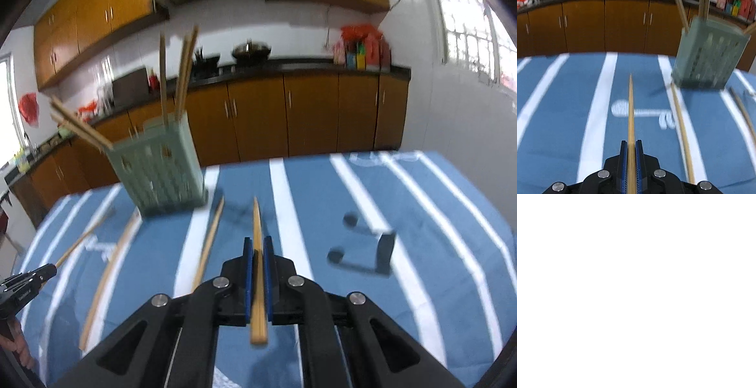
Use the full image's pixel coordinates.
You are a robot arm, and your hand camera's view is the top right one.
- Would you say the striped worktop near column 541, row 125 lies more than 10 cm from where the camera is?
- yes
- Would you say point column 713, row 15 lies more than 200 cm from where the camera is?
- no
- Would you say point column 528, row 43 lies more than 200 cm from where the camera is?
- no
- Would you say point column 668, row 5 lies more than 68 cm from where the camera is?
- yes
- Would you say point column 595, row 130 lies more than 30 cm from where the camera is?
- no
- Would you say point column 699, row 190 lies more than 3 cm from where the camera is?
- yes
